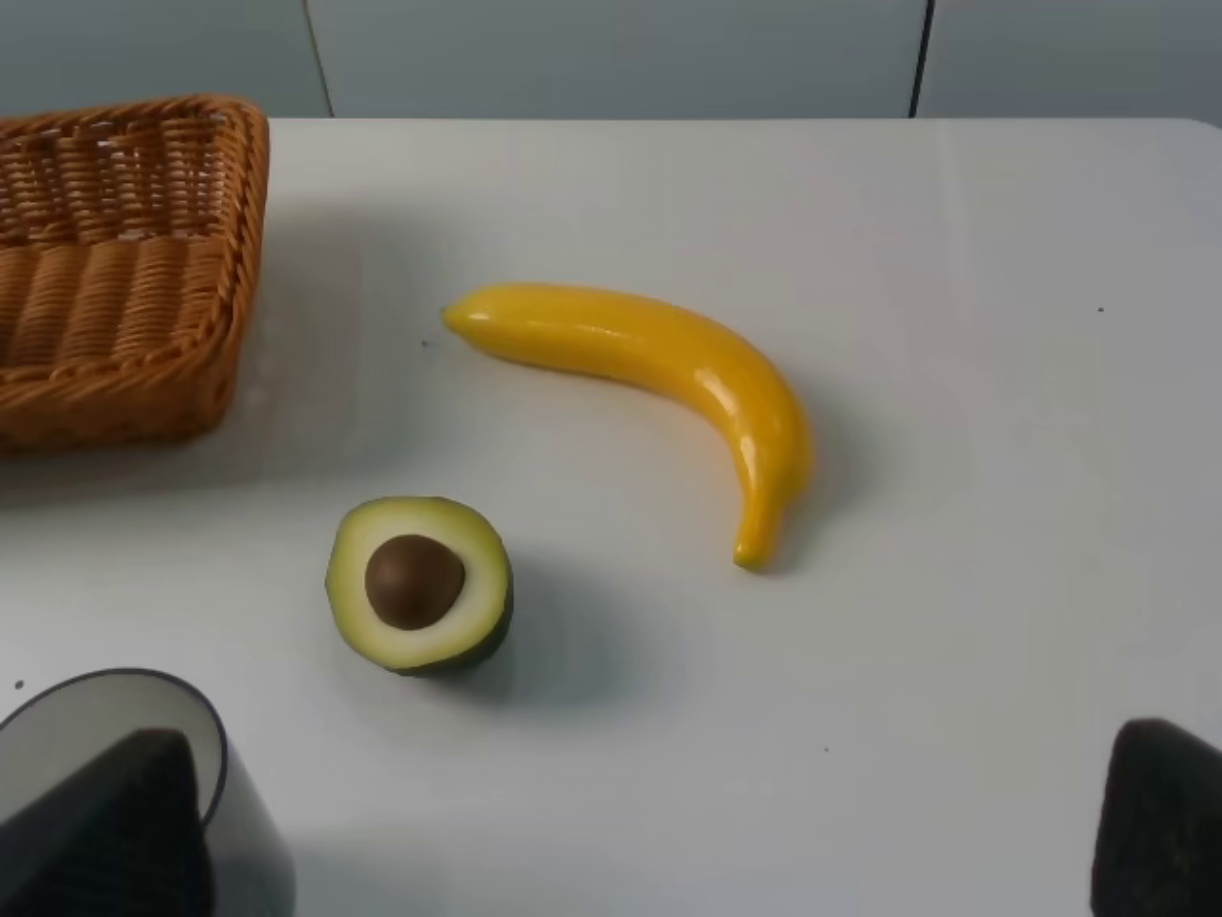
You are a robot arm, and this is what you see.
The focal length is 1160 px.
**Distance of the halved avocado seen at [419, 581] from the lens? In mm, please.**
394 mm

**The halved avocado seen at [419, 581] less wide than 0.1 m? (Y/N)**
Y

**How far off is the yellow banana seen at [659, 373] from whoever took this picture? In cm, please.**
50.3 cm

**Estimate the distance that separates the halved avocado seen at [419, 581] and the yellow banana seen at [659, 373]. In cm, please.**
15.9 cm

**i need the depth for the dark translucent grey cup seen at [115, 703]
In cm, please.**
31.5 cm

